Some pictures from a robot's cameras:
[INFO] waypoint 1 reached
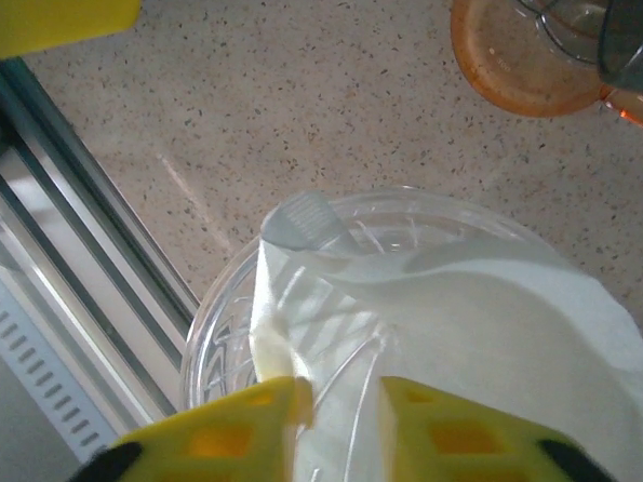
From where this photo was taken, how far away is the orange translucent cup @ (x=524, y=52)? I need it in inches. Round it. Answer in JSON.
{"estimate_in": 9}
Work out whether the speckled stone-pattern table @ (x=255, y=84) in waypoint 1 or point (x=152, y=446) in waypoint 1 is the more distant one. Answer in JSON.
{"estimate": "speckled stone-pattern table @ (x=255, y=84) in waypoint 1"}
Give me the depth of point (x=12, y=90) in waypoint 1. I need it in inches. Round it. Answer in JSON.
{"estimate_in": 12}
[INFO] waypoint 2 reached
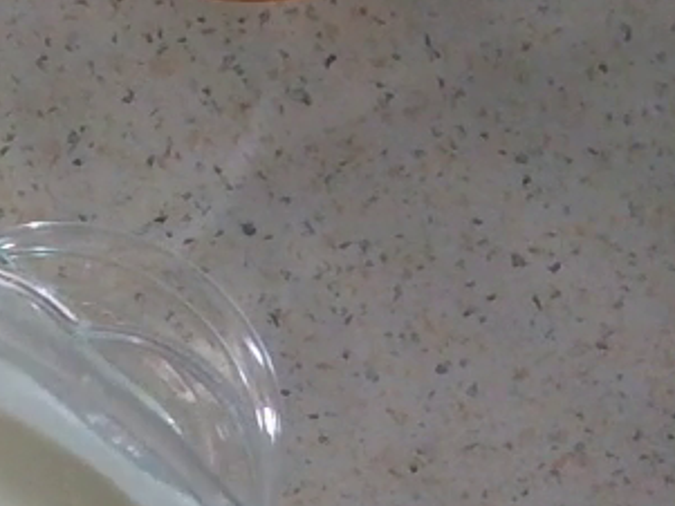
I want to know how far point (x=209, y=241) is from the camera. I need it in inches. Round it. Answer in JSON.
{"estimate_in": 9}
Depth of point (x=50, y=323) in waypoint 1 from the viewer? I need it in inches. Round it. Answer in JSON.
{"estimate_in": 12}
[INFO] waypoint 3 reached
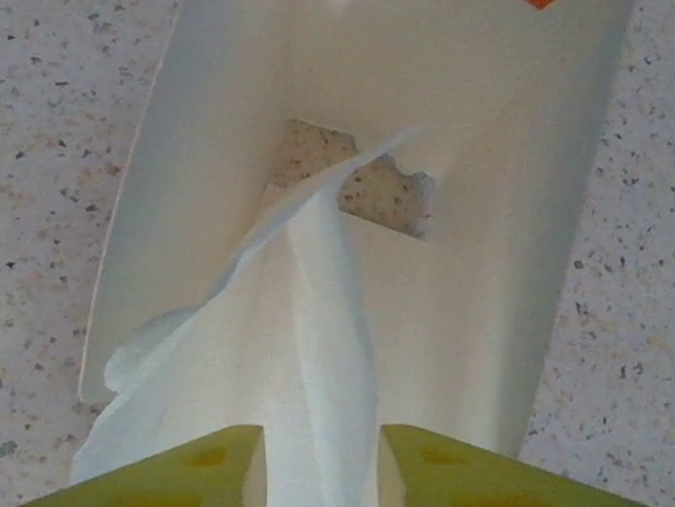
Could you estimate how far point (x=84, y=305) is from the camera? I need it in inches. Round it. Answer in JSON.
{"estimate_in": 7}
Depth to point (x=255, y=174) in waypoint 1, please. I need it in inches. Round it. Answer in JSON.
{"estimate_in": 11}
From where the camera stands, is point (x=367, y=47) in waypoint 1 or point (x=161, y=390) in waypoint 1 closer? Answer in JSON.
{"estimate": "point (x=367, y=47) in waypoint 1"}
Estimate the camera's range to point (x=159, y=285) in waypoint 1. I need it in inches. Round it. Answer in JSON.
{"estimate_in": 12}
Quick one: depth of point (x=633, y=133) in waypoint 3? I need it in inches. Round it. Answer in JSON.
{"estimate_in": 9}
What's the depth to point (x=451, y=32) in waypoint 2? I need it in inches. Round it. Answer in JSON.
{"estimate_in": 9}
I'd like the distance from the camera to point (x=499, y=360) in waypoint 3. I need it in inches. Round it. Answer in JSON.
{"estimate_in": 8}
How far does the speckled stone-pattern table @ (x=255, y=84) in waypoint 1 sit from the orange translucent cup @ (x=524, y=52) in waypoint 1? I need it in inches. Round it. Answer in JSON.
{"estimate_in": 6}
